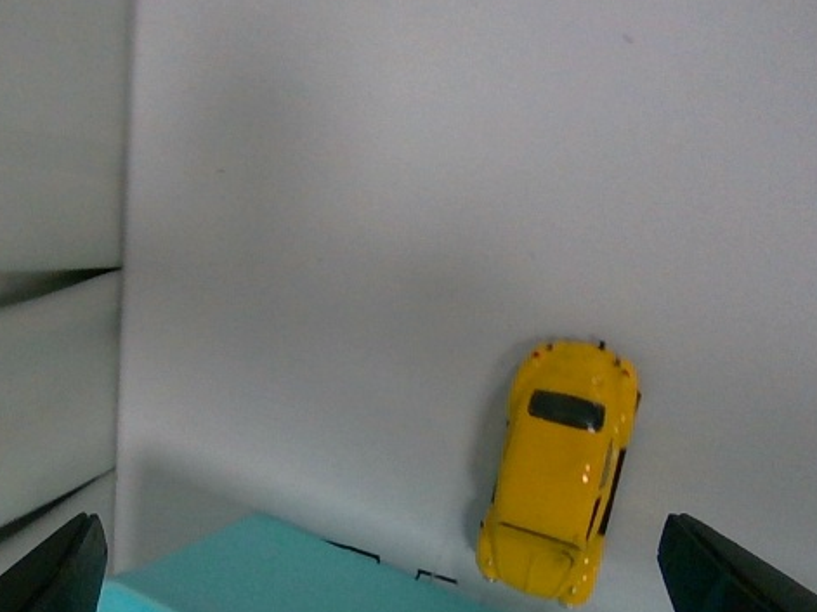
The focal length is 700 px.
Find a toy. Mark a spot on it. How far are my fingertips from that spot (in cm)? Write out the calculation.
Where the fingertips would meet: pixel (368, 516), depth ~ 10.2 cm
Toy: pixel (561, 470), depth ~ 24.1 cm
Forward = object depth - fingertip depth = 24.1 - 10.2 = 13.9 cm
Right of the fingertips ~ 7.9 cm
Down from the fingertips ~ 1.4 cm
Distance = sqrt(forward**2 + right**2 + down**2) = sqrt(13.9**2 + 7.9**2 + 1.4**2) = 16.0 cm
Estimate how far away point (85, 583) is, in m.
0.09
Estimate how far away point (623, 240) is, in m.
0.26
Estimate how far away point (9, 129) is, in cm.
27.4
